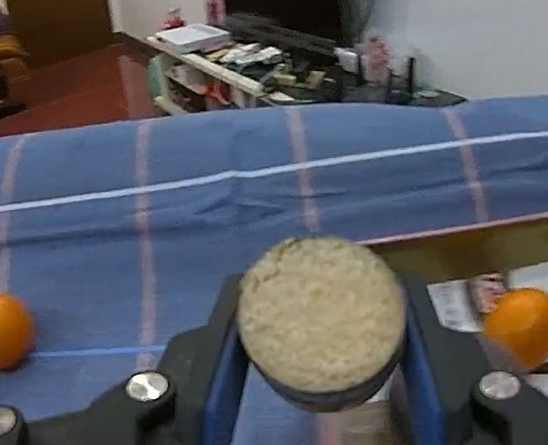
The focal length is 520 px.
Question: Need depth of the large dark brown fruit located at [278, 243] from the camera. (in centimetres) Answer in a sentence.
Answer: I can't answer that: there isn't a large dark brown fruit in the photo.

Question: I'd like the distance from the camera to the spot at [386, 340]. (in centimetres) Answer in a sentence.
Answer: The camera is 9.4cm from the spot at [386, 340].

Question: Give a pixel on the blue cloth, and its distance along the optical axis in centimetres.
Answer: [88, 192], 28.1cm

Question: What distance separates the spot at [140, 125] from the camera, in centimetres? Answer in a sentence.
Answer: It's about 30.3cm away.

